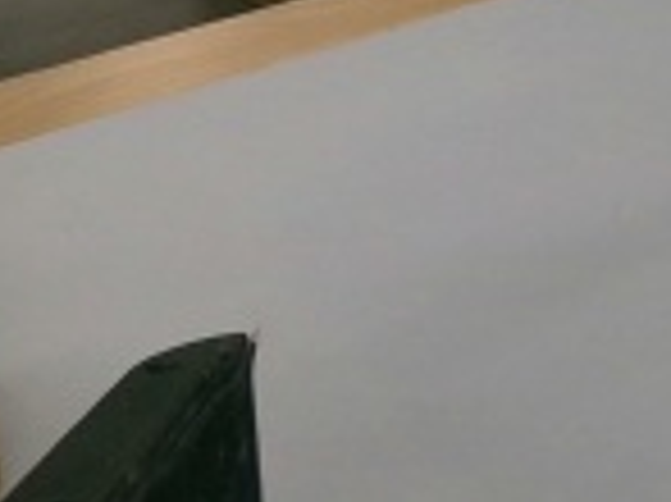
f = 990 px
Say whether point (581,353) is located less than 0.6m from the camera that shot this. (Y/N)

Y.

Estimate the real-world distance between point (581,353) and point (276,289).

0.106m.

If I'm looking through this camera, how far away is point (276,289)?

0.343m.

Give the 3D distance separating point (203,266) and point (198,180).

0.055m.

